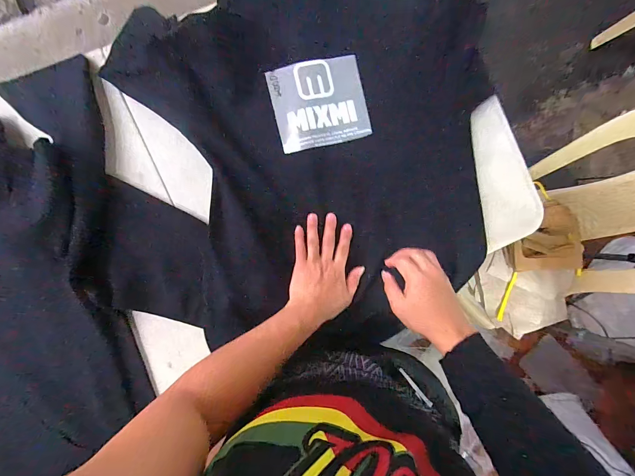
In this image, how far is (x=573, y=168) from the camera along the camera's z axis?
1297 millimetres

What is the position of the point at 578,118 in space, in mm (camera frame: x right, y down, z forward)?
(1441, -659, 1675)

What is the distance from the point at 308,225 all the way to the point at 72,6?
155.2cm

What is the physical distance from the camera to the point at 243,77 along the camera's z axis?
0.523 meters

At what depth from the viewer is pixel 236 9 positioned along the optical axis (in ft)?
1.689

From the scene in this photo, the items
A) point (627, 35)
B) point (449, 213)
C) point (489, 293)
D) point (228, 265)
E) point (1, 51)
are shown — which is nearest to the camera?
point (228, 265)

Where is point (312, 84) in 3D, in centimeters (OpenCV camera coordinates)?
(-0.8, -26.6, 52.7)

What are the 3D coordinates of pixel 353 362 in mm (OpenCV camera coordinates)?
(55, 193, 470)

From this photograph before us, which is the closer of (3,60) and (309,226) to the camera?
(309,226)

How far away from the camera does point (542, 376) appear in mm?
1339

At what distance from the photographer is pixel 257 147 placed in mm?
524

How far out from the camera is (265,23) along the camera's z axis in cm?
52.0

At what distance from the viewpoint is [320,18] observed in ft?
1.753

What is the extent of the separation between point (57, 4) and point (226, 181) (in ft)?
4.762

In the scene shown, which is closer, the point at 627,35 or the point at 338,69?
the point at 338,69

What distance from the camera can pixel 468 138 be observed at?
54.7 cm

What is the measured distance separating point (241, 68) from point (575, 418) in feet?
5.553

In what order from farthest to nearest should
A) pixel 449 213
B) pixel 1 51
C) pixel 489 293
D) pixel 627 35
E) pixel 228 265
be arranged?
pixel 627 35 > pixel 1 51 > pixel 489 293 > pixel 449 213 > pixel 228 265

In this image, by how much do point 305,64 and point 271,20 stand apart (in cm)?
9.3

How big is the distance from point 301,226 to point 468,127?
13.83 inches

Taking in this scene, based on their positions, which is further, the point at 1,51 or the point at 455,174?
the point at 1,51

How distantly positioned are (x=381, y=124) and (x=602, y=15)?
179.3 cm

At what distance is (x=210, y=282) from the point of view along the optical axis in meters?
0.510
